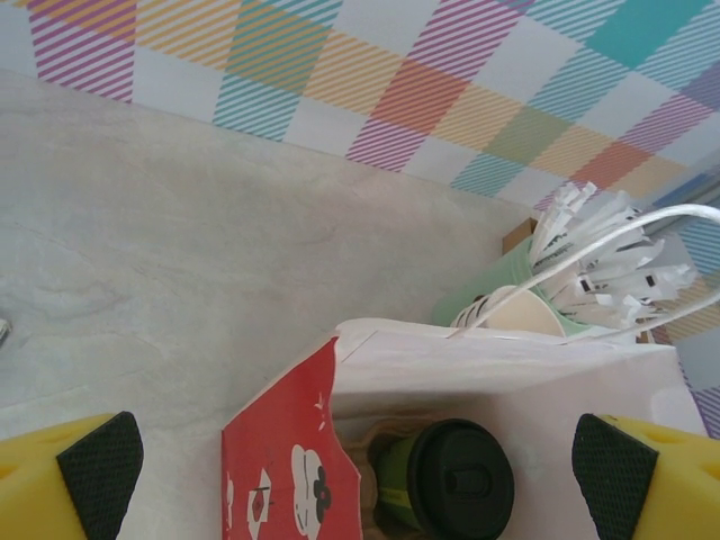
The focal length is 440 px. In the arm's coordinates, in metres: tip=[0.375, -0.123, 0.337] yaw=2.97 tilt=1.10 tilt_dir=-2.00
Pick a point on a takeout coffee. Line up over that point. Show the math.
Takeout coffee: at (450, 482)
Going straight down, the gripper lands at: (169, 527)
Offset right in the image ≈ 0.170 m
Offset up in the image ≈ 0.025 m
Image right, in the arm's axes = (cos(yaw), sin(yaw)) = (cos(2.97), sin(2.97)) = (-0.985, 0.171)
Image up, in the arm's axes = (-sin(yaw), cos(yaw)) = (-0.171, -0.985)
Move = offset right × image right + offset up × image up = 0.170 × (-0.985, 0.171) + 0.025 × (-0.171, -0.985) = (-0.172, 0.004) m
New position = tip + move = (0.375, -0.123) + (-0.172, 0.004) = (0.203, -0.119) m
Distance to move = √((-0.172)² + 0.004²) = 0.172 m
Lined up before the move (within 0.02 m)? 0.172 ≥ 0.02, so no
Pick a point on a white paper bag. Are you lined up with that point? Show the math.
White paper bag: at (506, 371)
Going straight down, the gripper lands at: (169, 527)
Offset right in the image ≈ 0.170 m
Offset up in the image ≈ 0.082 m
Image right, in the arm's axes = (cos(yaw), sin(yaw)) = (cos(2.97), sin(2.97)) = (-0.985, 0.171)
Image up, in the arm's axes = (-sin(yaw), cos(yaw)) = (-0.171, -0.985)
Move = offset right × image right + offset up × image up = 0.170 × (-0.985, 0.171) + 0.082 × (-0.171, -0.985) = (-0.181, -0.052) m
New position = tip + move = (0.375, -0.123) + (-0.181, -0.052) = (0.194, -0.175) m
Distance to move = √((-0.181)² + (-0.052)²) = 0.188 m
Lined up (within 0.02 m)? 0.188 ≥ 0.02, so no
